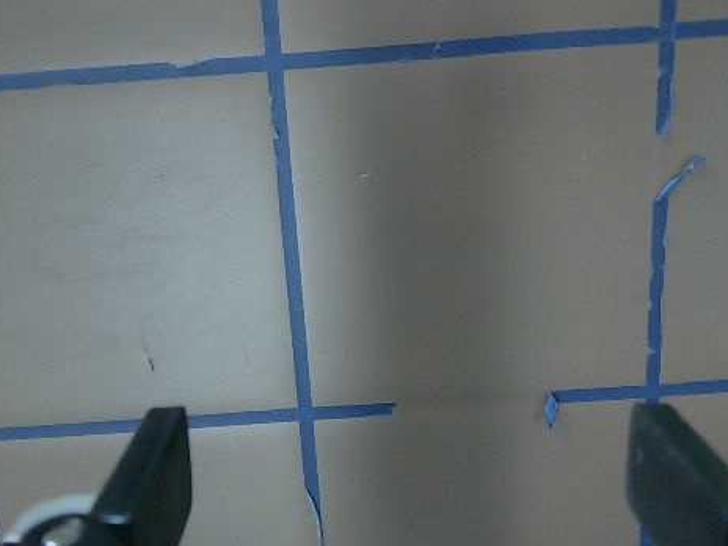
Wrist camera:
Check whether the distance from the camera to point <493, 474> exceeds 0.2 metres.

yes

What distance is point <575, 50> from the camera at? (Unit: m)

0.442 metres from the camera.

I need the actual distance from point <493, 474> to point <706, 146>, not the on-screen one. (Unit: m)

I'd say 0.262 metres.

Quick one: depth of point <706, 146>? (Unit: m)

Its depth is about 0.460 metres.

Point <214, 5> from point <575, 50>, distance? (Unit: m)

Around 0.219 metres.

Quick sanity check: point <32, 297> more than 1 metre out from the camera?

no

